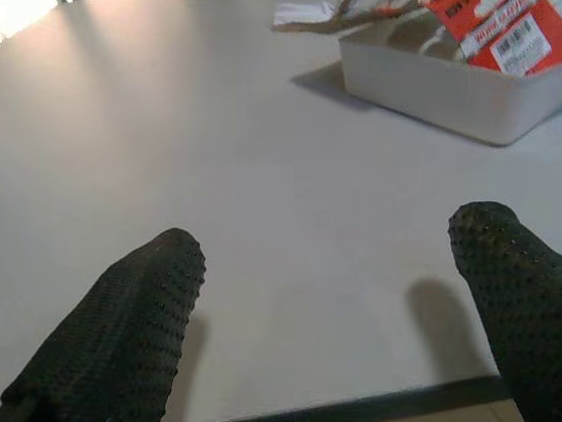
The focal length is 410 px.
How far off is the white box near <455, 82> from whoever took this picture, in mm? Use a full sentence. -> The white box near <455, 82> appears at a camera distance of 168mm.
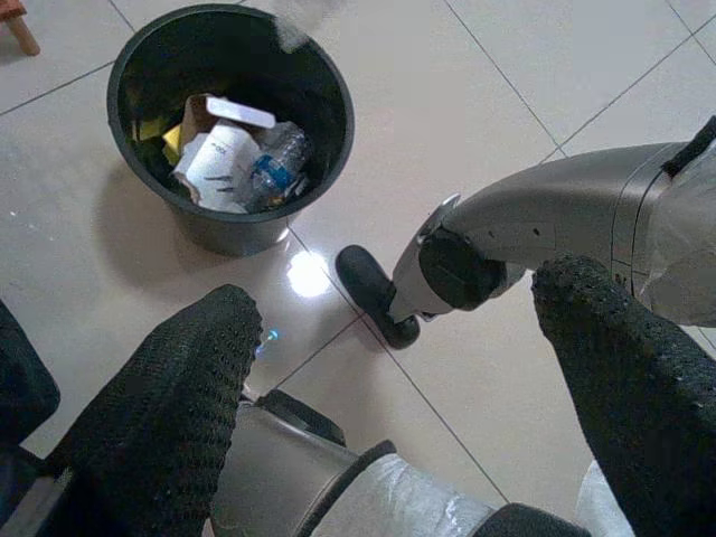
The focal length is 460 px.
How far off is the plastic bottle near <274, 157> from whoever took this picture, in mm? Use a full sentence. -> The plastic bottle near <274, 157> appears at a camera distance of 586mm.
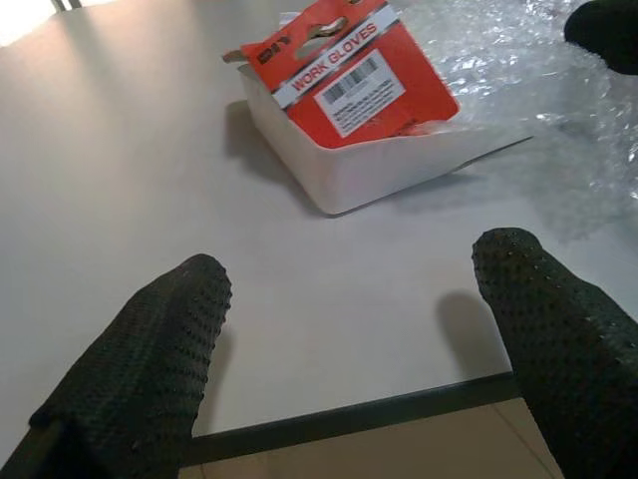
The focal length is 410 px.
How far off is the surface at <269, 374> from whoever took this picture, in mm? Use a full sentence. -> The surface at <269, 374> appears at a camera distance of 109mm.
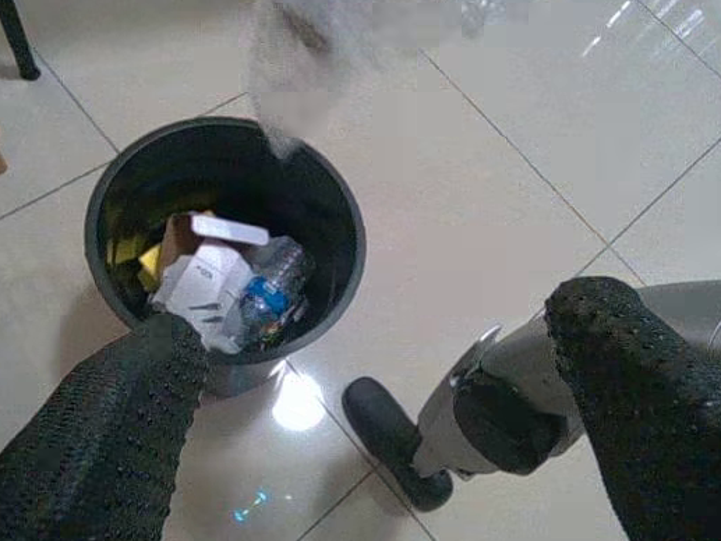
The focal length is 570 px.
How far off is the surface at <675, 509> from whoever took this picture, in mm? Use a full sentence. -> The surface at <675, 509> appears at a camera distance of 69mm.
